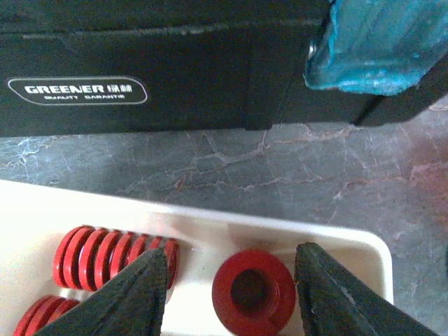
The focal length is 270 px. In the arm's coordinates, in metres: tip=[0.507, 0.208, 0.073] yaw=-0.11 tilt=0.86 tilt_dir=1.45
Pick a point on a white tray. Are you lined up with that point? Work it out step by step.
White tray: pixel (38, 215)
Going straight down, the gripper lands at: (224, 261)
Offset right in the picture ≈ -0.073 m
Offset up in the picture ≈ 0.017 m
Picture right, in the arm's axes = (cos(yaw), sin(yaw)) = (cos(-0.11), sin(-0.11)) = (0.994, -0.110)
Picture up, in the arm's axes = (-sin(yaw), cos(yaw)) = (0.110, 0.994)
Move = offset right × picture right + offset up × picture up = -0.073 × (0.994, -0.110) + 0.017 × (0.110, 0.994) = (-0.071, 0.025) m
New position = tip + move = (0.507, 0.208) + (-0.071, 0.025) = (0.436, 0.233) m
Length of the move = √((-0.071)² + 0.025²) = 0.075 m
Lined up (within 0.02 m)? 0.075 ≥ 0.02, so no
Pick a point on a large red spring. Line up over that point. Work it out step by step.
Large red spring: pixel (91, 255)
Going straight down, the gripper lands at: (224, 261)
Offset right in the picture ≈ -0.060 m
Offset up in the picture ≈ 0.003 m
Picture right, in the arm's axes = (cos(yaw), sin(yaw)) = (cos(-0.11), sin(-0.11)) = (0.994, -0.110)
Picture up, in the arm's axes = (-sin(yaw), cos(yaw)) = (0.110, 0.994)
Move = offset right × picture right + offset up × picture up = -0.060 × (0.994, -0.110) + 0.003 × (0.110, 0.994) = (-0.059, 0.010) m
New position = tip + move = (0.507, 0.208) + (-0.059, 0.010) = (0.448, 0.218) m
Length of the move = √((-0.059)² + 0.010²) = 0.060 m
Lined up before the move (within 0.02 m)? 0.060 ≥ 0.02, so no
